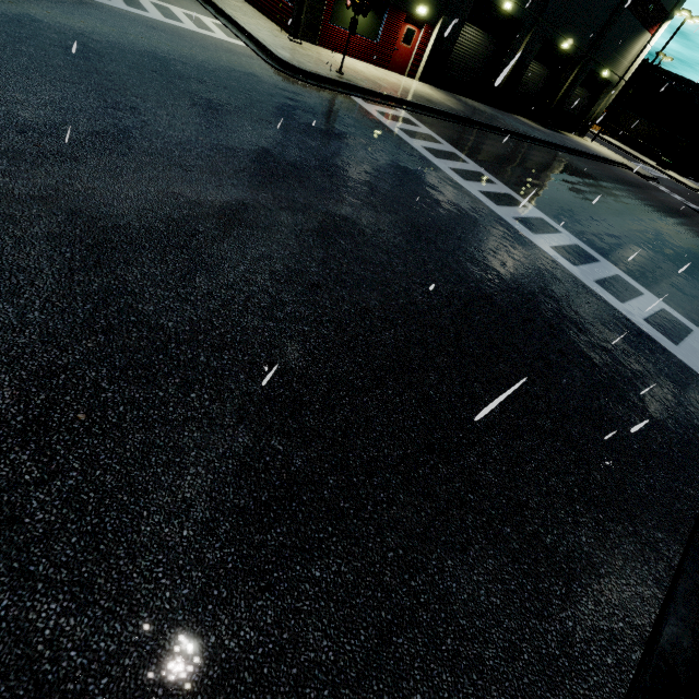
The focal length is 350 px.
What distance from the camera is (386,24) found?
17531 mm

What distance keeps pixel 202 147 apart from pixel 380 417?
587cm

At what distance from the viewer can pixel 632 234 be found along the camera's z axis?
1410cm

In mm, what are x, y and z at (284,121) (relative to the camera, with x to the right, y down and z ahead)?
(-1618, -5671, 8703)

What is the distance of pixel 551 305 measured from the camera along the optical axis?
694 centimetres

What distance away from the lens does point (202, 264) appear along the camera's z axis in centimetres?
426

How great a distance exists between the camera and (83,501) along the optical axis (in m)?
2.34

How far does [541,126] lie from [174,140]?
32502 millimetres

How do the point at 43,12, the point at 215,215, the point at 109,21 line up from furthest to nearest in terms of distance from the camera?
the point at 109,21 → the point at 43,12 → the point at 215,215

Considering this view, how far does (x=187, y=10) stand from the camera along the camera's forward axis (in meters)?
13.2

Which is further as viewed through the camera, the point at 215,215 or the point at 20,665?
the point at 215,215

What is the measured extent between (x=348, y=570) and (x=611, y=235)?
14992 millimetres

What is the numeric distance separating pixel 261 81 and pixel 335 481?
39.2 feet

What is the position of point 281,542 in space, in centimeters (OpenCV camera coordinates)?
(-50, 143, 258)

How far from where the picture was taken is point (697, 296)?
1117cm

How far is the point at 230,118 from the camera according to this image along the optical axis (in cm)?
765

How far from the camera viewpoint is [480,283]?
650 centimetres

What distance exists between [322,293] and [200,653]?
3709 mm

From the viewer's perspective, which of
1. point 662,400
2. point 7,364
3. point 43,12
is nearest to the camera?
point 7,364

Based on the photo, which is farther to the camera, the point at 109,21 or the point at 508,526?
the point at 109,21

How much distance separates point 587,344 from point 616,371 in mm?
642

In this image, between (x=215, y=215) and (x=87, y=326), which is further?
(x=215, y=215)

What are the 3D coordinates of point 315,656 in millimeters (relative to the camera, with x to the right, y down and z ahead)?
(-219, 1957, 2225)
